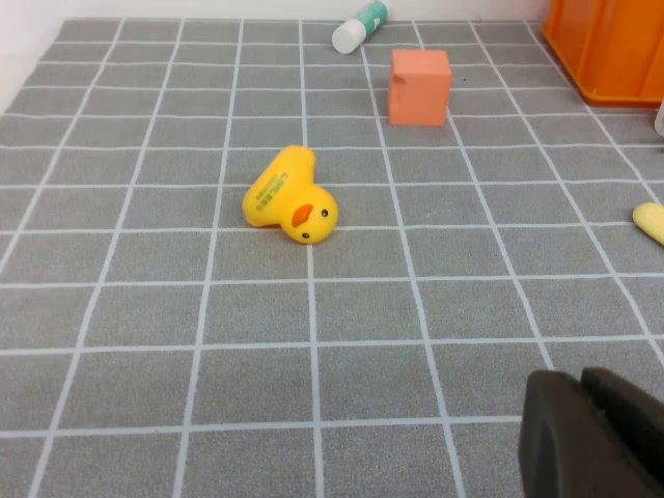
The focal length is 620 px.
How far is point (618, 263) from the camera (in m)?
0.313
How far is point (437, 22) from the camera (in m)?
0.561
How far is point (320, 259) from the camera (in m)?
0.311
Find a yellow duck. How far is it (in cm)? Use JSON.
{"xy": [292, 198], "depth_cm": 30.0}
